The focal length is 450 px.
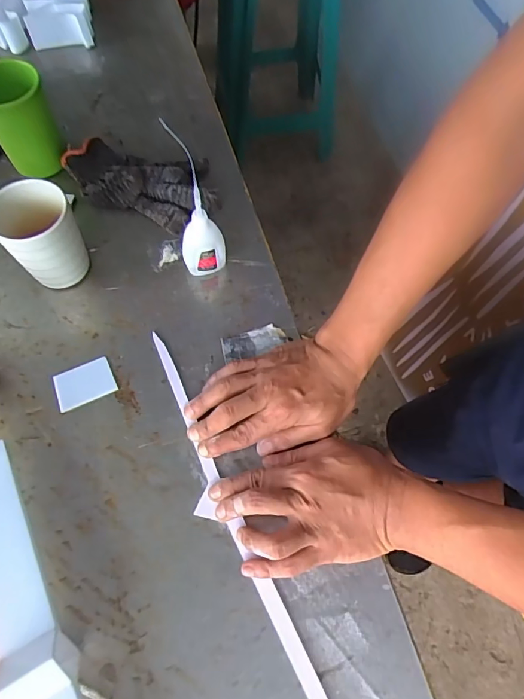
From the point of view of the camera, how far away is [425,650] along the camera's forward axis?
3.324 ft

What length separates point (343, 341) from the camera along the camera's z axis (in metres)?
0.401

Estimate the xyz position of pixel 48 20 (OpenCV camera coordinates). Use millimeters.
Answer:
(-317, -487, 665)

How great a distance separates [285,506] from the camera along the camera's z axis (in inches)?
13.81

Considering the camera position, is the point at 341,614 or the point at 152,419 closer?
the point at 341,614

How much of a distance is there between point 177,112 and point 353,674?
66.1 centimetres

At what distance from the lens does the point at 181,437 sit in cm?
41.6

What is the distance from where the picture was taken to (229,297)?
48.1 cm

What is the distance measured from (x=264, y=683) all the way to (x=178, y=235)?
1.429 ft

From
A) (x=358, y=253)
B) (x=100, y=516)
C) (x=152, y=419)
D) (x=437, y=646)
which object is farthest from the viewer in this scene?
(x=358, y=253)

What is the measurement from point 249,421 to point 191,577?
0.445ft

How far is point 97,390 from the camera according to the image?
0.434m

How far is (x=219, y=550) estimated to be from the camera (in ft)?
1.229

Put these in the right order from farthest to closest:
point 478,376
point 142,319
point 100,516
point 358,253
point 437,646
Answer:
point 358,253, point 437,646, point 478,376, point 142,319, point 100,516

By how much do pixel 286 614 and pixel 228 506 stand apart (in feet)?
0.311

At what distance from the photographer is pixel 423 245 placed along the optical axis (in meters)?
0.354

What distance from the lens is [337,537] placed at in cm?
35.5

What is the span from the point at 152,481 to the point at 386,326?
0.246m

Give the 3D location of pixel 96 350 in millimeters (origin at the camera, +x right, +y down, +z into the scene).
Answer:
(-170, 1, 456)

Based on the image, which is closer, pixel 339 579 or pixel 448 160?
pixel 448 160

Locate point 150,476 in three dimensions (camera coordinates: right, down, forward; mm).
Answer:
(-100, 114, 399)

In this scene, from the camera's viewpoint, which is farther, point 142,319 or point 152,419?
point 142,319

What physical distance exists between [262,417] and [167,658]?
0.655 feet
